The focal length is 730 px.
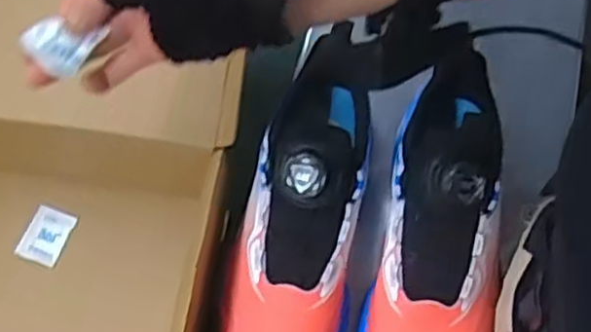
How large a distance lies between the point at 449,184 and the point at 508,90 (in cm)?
11.9

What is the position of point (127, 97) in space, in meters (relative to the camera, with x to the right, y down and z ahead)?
(-0.116, -0.047, 0.501)

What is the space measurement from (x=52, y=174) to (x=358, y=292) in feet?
0.894

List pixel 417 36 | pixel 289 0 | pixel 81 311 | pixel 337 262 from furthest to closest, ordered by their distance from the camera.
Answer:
pixel 81 311 > pixel 337 262 > pixel 417 36 > pixel 289 0

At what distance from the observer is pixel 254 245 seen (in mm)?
505

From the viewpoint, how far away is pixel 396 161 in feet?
1.625

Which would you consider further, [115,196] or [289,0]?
[115,196]

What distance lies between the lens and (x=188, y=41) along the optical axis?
38.9 centimetres

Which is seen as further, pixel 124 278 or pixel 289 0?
pixel 124 278

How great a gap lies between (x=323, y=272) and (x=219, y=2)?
8.18 inches

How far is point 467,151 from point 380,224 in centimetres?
14.7

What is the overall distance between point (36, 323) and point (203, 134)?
0.735 ft

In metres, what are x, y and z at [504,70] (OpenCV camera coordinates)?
(0.150, -0.069, 0.522)

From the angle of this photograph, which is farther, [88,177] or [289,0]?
[88,177]

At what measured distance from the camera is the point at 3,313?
59.2 cm

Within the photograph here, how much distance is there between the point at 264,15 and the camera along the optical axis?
0.374 meters

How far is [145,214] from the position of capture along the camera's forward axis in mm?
618

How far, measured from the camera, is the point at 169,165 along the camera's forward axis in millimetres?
609

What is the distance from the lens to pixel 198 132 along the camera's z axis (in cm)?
51.0

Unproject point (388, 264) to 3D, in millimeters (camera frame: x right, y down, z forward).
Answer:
(63, 66, 491)

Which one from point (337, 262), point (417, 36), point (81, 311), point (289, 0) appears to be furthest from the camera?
point (81, 311)

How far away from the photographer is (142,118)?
0.508 metres

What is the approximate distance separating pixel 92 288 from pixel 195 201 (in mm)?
111
